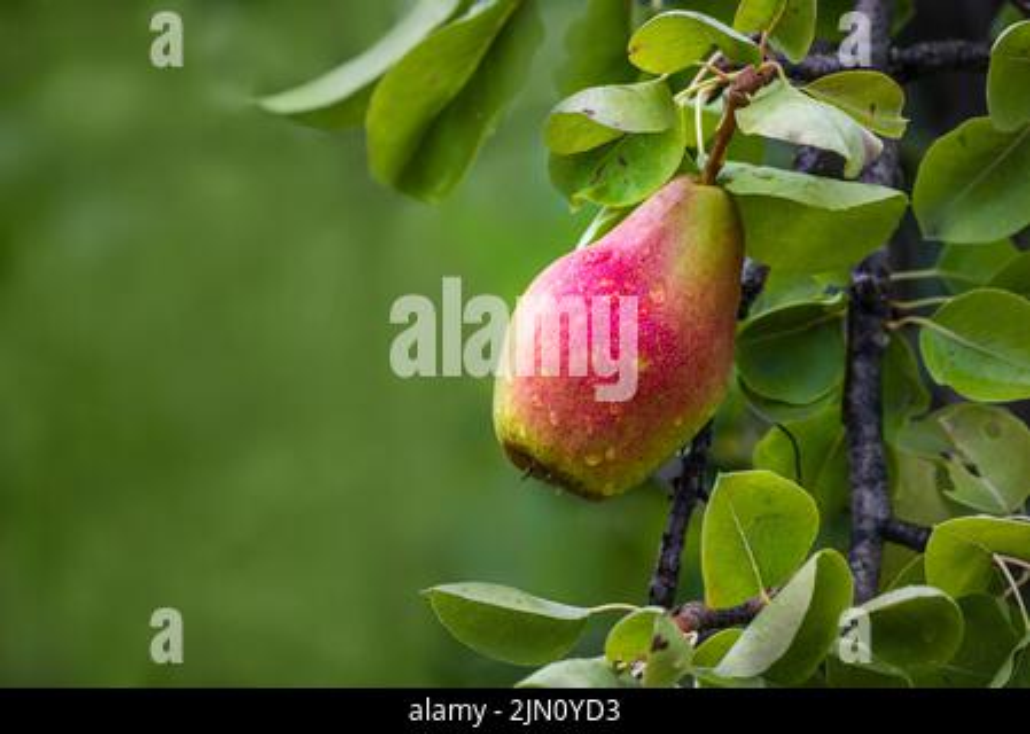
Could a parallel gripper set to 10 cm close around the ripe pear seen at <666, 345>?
yes

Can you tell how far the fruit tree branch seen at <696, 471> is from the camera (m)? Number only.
0.893

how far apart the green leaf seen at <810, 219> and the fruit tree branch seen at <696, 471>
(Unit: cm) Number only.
10.3

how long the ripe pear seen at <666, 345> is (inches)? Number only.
3.7

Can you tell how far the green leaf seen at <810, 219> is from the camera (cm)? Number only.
82.6

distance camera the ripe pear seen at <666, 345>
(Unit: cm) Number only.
80.6

